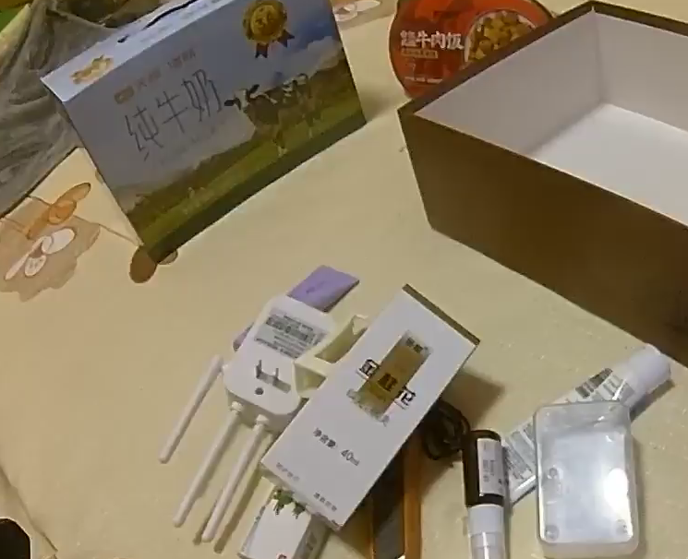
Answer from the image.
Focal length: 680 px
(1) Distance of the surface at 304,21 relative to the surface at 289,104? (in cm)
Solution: 8.6
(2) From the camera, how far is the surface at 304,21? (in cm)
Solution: 65.2
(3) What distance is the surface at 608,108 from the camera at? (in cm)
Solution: 63.9
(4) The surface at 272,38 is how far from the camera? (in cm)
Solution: 64.3
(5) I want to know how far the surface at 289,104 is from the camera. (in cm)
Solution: 68.8
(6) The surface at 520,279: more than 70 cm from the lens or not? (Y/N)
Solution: N
